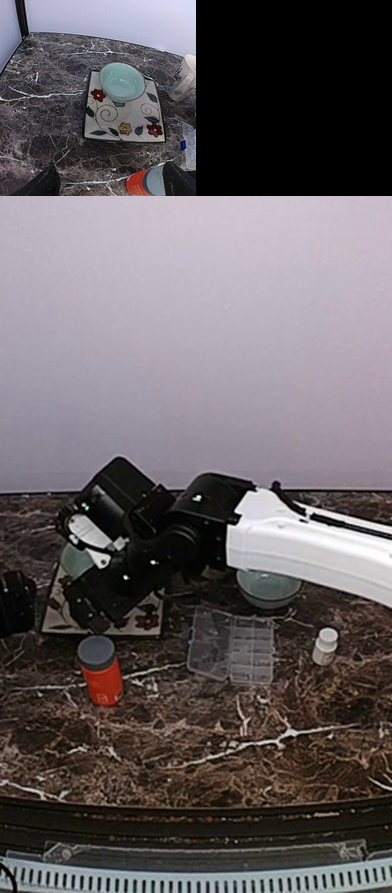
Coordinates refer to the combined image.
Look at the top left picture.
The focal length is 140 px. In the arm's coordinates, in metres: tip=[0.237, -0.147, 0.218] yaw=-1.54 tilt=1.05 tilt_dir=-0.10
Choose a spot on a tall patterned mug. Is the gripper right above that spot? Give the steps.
Tall patterned mug: pixel (188, 77)
Spot straight below the gripper: (88, 180)
Offset right in the image ≈ 0.226 m
Offset up in the image ≈ 0.219 m
Image right, in the arm's axes = (cos(yaw), sin(yaw)) = (cos(-1.54), sin(-1.54)) = (0.031, -1.000)
Image up, in the arm's axes = (-sin(yaw), cos(yaw)) = (1.000, 0.031)
Move = offset right × image right + offset up × image up = 0.226 × (0.031, -1.000) + 0.219 × (1.000, 0.031) = (0.226, -0.219) m
Goal = tip + move = (0.237, -0.147) + (0.226, -0.219) = (0.463, -0.366) m
Length of the move = √(0.226² + (-0.219)²) = 0.315 m
Lined up (within 0.02 m)? 0.315 ≥ 0.02, so no
